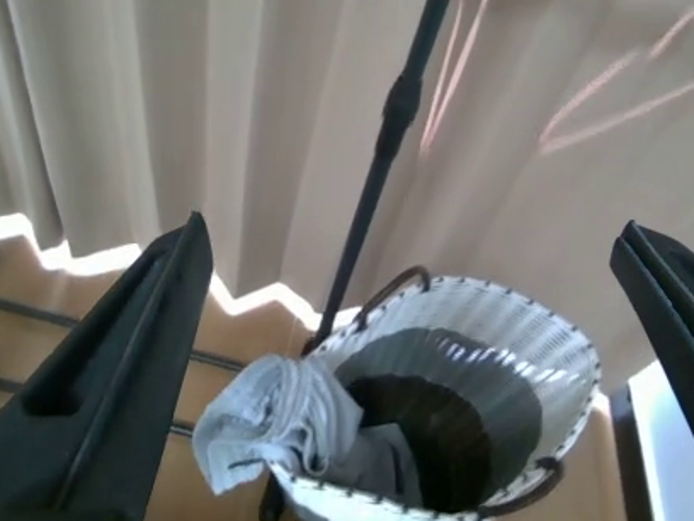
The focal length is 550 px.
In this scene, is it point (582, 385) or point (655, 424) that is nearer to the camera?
point (582, 385)

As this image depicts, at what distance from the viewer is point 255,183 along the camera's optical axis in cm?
102.4

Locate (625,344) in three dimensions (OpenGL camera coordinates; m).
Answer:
(0.648, -0.196, -1.257)

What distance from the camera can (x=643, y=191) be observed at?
0.967 m

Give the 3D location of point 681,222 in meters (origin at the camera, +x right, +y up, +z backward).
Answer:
(0.618, 0.071, -0.994)

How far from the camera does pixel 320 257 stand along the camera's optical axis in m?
1.157

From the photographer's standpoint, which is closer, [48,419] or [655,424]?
[48,419]

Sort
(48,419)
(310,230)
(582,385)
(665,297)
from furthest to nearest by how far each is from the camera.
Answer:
(310,230) > (582,385) > (665,297) > (48,419)

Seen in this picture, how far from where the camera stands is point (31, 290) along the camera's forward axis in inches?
45.05

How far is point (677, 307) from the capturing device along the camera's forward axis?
144 millimetres

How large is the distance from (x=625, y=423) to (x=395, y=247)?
687 mm

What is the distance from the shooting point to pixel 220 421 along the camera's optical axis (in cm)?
62.2

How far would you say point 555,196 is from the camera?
3.247ft

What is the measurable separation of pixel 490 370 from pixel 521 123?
42.9 cm

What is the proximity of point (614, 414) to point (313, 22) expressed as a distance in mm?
1096

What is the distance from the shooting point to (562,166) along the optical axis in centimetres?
93.6

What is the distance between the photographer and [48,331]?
1.100 metres

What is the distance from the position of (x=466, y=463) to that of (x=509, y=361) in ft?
0.782

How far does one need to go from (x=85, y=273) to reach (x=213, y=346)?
317mm

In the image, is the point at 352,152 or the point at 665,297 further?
the point at 352,152

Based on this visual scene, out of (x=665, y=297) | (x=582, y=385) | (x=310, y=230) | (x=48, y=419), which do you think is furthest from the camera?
(x=310, y=230)

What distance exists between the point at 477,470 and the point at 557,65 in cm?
71.8

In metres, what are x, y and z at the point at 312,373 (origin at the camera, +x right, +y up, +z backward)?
(-0.038, -0.130, -0.640)
